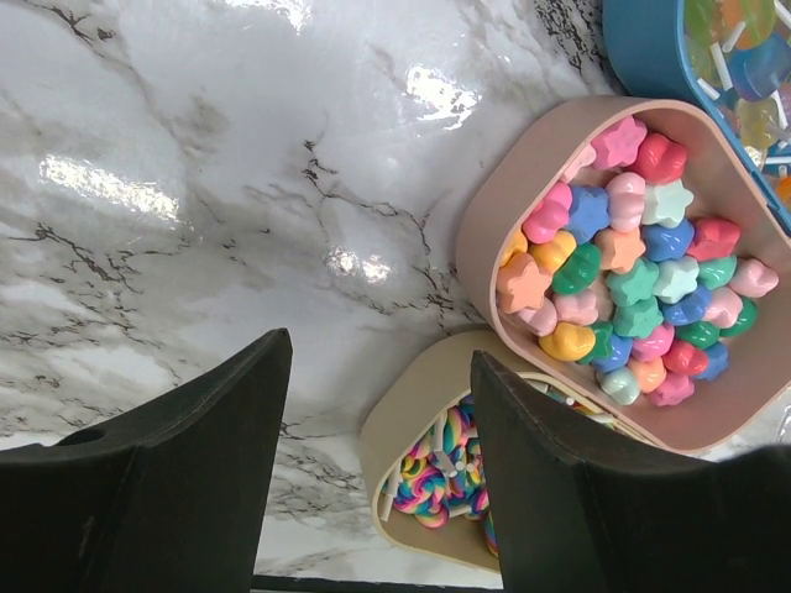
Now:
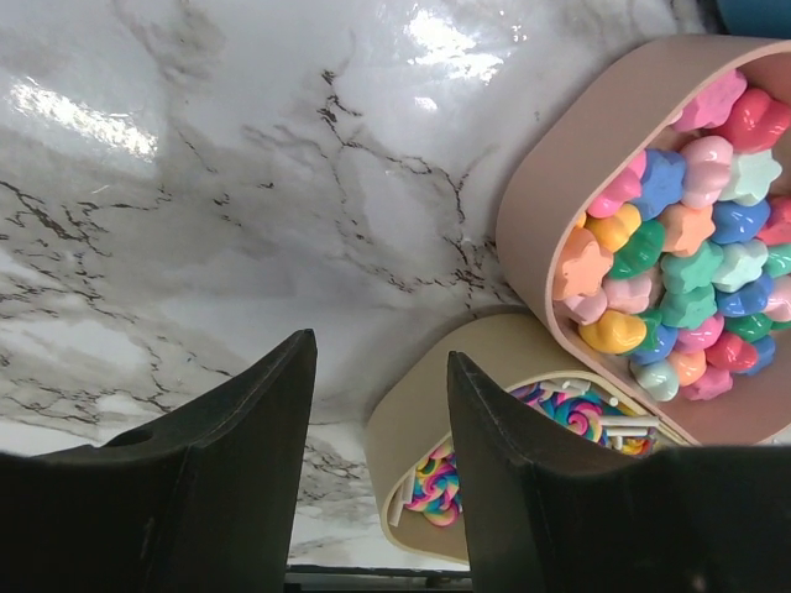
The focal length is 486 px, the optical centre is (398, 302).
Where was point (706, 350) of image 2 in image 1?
[662, 357]
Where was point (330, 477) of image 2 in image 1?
[331, 488]
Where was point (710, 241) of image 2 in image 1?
[644, 259]
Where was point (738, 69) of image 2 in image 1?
[636, 119]
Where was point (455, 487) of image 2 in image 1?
[442, 490]
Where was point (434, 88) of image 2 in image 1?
[394, 148]
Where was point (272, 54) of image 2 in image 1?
[265, 132]
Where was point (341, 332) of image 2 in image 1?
[333, 352]
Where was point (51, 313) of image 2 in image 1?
[94, 341]
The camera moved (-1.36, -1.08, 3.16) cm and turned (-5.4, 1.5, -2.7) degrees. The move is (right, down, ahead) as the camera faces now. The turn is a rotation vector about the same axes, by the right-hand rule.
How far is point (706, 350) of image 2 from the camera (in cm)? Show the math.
Match in image 1: (662, 357)
Lens distortion: small
Without the rotation = (662, 357) rotated by (5.4, -1.5, 2.7) degrees = (642, 322)
Shift in x = 642 − 706 = -64 px
Pixels from centre = 642 − 398 = 244 px
Depth = (focal length × move right − pixels from centre × move ahead) / shift = (486 × (-1.36) − 244 × 3.16) / (-64) = (-660.96 − 771.04) / (-64) = -1432 / (-64) = 22.4 cm
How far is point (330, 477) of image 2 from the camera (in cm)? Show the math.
Match in image 1: (331, 488)
Lens distortion: small
Without the rotation = (331, 488) rotated by (5.4, -1.5, 2.7) degrees = (313, 434)
Shift in y = 434 − 477 = -43 px
Pixels from centre = 434 − 302 = 132 px
Depth = (focal length × move down − pixels from centre × move ahead) / shift = (486 × (-1.08) − 132 × 3.16) / (-43) = (-524.88 − 417.12) / (-43) = -942 / (-43) = 21.9 cm
